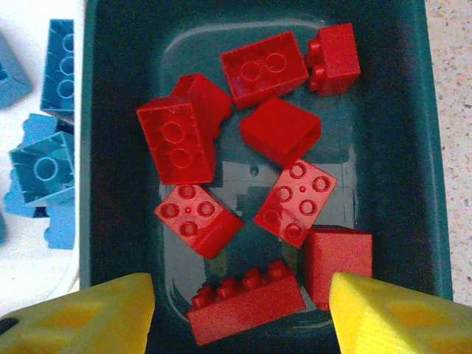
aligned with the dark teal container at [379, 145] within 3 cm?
no
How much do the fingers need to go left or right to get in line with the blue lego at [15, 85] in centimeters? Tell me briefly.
About 15.5 cm left.
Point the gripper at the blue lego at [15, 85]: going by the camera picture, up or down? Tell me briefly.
Up in the wrist-cam view.
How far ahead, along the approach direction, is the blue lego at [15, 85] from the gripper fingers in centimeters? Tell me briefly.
Approx. 13.7 cm.
